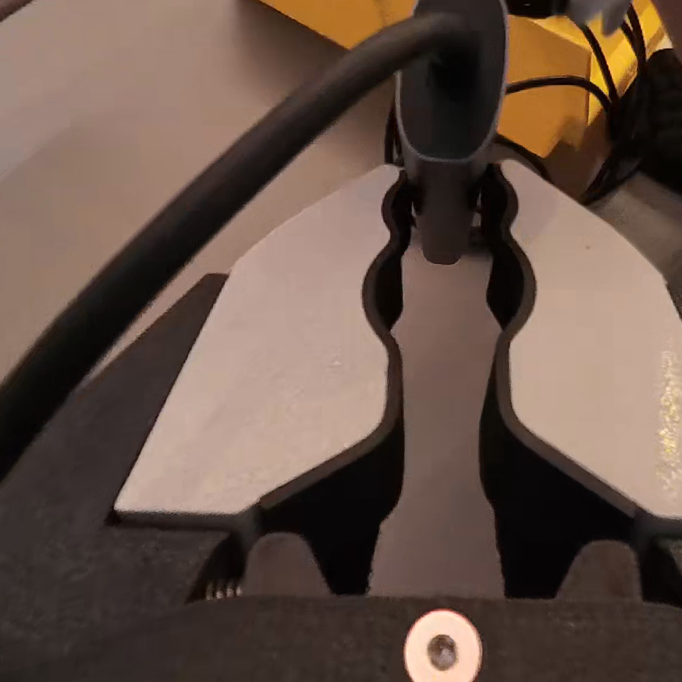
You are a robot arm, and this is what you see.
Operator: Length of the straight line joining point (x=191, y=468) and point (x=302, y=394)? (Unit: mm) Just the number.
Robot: 14
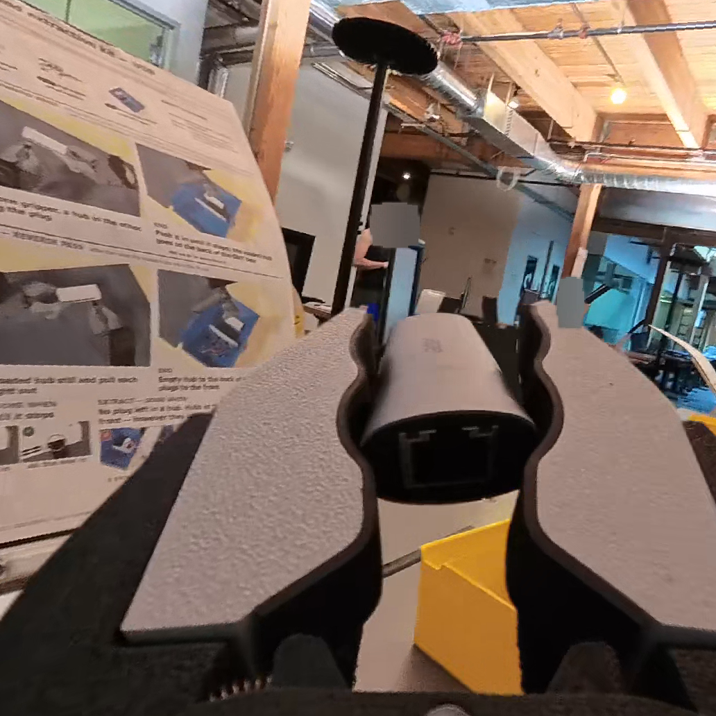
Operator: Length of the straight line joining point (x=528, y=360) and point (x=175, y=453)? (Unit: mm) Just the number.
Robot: 73
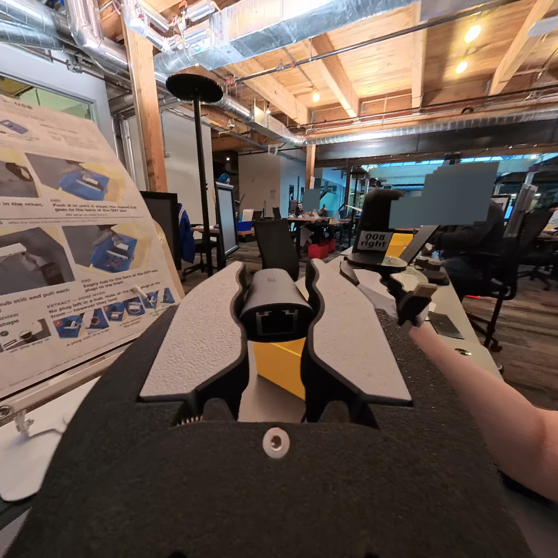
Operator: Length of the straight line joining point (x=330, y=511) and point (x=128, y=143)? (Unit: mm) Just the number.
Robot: 5240
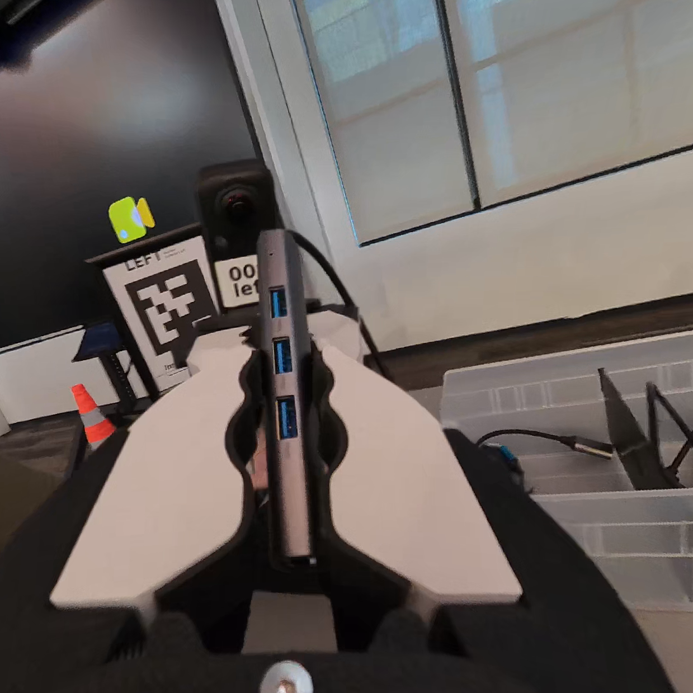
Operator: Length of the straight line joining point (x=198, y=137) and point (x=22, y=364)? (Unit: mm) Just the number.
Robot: 3509
